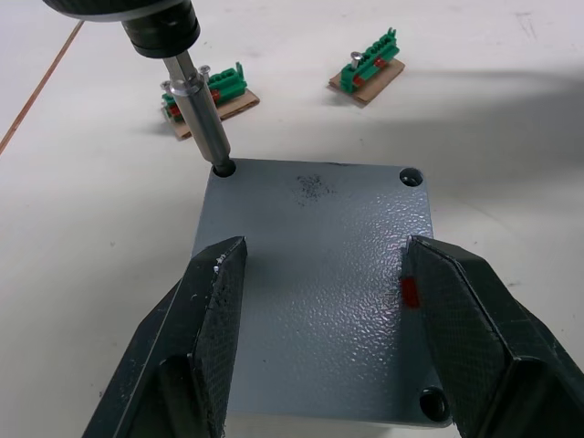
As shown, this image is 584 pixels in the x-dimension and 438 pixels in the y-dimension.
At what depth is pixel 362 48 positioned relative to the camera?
23.7 centimetres

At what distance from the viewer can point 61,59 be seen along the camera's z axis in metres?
0.240

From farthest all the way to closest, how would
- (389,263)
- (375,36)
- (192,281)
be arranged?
(375,36) → (389,263) → (192,281)

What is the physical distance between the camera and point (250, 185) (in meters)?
0.108

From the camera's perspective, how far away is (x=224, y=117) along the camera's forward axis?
0.681 ft

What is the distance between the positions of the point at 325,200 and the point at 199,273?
4.7cm

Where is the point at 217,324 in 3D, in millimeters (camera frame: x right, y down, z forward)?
(-15, 20, 69)

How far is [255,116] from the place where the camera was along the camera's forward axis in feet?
0.692

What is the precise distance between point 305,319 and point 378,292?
2.0cm

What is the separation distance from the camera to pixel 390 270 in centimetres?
9.6

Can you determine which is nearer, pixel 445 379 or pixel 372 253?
pixel 445 379

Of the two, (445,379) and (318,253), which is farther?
(318,253)

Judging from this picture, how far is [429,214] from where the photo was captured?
10.4cm

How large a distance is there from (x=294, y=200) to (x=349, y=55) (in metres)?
0.168

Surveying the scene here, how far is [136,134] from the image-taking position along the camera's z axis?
204 mm

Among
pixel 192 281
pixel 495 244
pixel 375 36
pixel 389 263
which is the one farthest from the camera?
pixel 375 36

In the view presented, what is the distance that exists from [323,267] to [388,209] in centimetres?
2.7

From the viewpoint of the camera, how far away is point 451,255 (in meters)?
0.079

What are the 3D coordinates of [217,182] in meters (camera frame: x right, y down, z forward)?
(-0.023, -0.011, 0.109)

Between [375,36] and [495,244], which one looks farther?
[375,36]

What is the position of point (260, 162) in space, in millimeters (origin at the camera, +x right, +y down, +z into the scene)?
(-10, -17, 112)

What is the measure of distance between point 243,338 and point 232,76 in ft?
0.524

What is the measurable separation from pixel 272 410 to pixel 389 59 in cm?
20.3
